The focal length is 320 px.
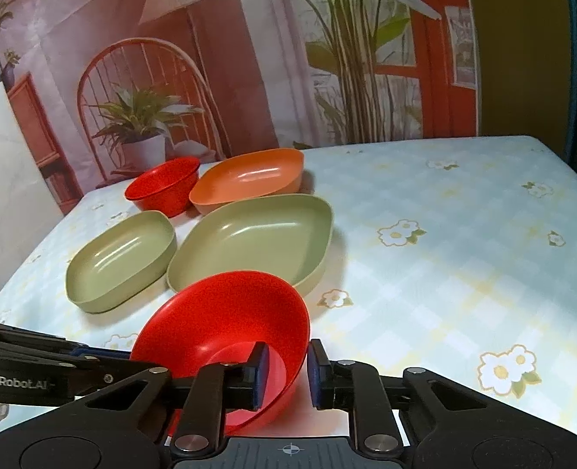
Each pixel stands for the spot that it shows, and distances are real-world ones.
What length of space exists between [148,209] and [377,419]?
1.383 ft

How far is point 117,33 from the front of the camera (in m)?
0.543

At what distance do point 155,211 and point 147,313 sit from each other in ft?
0.486

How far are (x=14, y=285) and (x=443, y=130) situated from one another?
2.875 ft

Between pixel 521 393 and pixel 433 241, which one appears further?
pixel 433 241

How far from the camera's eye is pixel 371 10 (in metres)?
0.436

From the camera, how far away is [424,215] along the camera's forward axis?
312 millimetres

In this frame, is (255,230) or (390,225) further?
(255,230)

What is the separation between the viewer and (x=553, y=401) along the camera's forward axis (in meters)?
0.127

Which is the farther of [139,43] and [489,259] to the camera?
[139,43]

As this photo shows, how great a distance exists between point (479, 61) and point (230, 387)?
23.79 inches

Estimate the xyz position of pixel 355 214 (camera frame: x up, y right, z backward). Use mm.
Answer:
(23, 72, -343)

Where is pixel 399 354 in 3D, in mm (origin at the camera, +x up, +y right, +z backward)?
(-78, 74, -194)

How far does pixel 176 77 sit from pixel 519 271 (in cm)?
67.7

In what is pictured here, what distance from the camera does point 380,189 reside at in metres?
0.373

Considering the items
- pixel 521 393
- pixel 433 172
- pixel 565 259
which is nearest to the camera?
pixel 521 393

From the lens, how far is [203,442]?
5.2cm

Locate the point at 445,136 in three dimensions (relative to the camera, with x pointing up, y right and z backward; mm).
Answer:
(189, 288, -529)

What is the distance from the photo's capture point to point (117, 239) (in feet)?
1.288

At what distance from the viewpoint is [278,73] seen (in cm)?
55.8

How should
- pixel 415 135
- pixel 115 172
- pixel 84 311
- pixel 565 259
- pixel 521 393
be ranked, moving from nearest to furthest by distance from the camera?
pixel 521 393
pixel 565 259
pixel 84 311
pixel 415 135
pixel 115 172

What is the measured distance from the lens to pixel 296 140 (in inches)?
25.08

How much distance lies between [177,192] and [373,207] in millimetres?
251
